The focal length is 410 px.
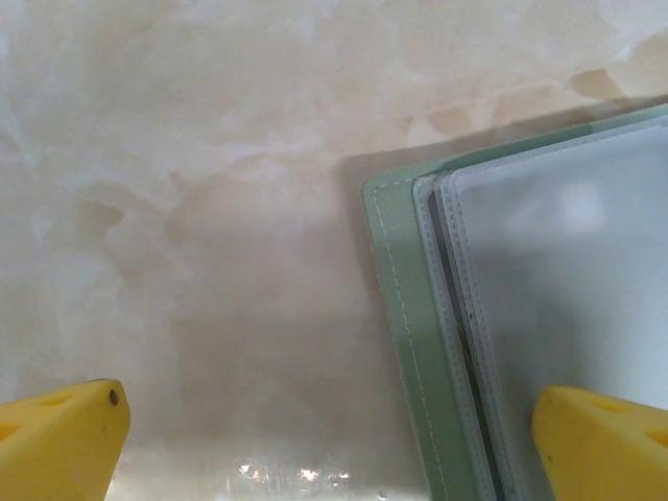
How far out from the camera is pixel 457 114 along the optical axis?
0.105 metres

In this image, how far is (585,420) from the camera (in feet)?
0.251

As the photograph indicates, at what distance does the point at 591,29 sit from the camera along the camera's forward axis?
0.102 metres

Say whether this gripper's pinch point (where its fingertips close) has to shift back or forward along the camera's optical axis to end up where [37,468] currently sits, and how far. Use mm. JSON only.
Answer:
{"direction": "back", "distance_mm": 27}

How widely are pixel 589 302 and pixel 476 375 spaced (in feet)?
0.104

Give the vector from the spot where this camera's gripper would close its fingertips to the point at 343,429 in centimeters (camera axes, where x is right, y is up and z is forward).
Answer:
(0.4, -1.2, 1.3)

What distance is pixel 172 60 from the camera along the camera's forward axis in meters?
0.110

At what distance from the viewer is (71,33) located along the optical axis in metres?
0.112

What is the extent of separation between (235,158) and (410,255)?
52 mm

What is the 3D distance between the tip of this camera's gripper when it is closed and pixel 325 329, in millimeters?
20

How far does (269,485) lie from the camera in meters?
0.109

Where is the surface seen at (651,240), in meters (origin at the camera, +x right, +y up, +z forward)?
(0.077, 0.003, 0.096)

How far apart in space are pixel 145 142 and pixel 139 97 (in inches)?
0.49

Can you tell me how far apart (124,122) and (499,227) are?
10.1 cm

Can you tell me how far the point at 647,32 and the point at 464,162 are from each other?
0.056m

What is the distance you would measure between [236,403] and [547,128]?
10.7 centimetres

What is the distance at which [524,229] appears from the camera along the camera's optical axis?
95 millimetres

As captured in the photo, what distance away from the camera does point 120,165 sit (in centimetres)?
11.1

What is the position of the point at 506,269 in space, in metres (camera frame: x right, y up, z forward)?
(0.042, -0.004, 0.095)

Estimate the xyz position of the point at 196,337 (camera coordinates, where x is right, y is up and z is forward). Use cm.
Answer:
(-3.5, -2.2, 11.0)

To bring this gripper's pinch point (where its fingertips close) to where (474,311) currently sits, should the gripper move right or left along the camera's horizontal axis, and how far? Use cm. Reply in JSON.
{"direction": "right", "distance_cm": 3.4}

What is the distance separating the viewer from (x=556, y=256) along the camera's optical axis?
0.095 m
